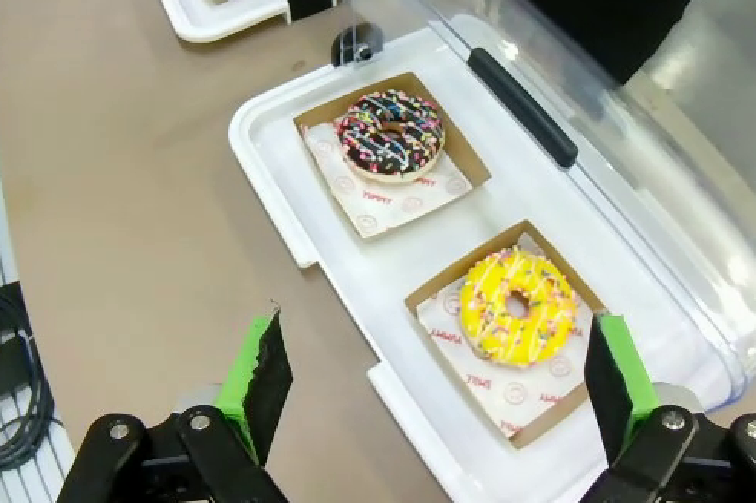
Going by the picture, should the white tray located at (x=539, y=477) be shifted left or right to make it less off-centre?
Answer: left
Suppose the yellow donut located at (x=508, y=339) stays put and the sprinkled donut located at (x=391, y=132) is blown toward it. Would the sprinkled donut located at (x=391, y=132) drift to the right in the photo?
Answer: yes
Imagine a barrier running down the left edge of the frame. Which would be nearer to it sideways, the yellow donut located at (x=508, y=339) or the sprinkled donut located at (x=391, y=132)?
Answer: the sprinkled donut
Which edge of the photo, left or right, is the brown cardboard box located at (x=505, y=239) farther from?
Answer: left
